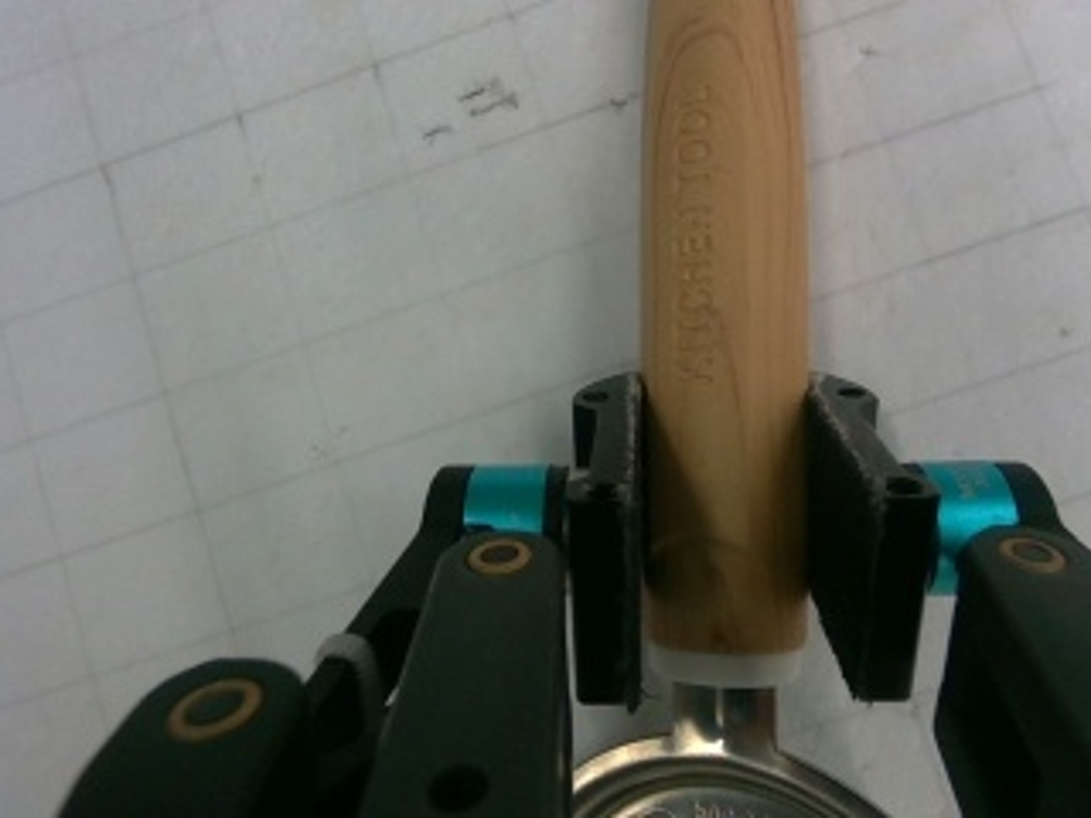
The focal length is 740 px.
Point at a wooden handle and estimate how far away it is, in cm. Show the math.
Position in the image: (724, 175)
Edges: (646, 342), (806, 342)
Size in pixels = 806 − 646 = 160 px
Physical size ≈ 1.8 cm
Depth = focal length × physical size / size in pixels = 740 × 1.8 / 160 = 8.3 cm
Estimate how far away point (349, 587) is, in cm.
11.2
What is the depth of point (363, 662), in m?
0.063
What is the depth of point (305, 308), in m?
0.116
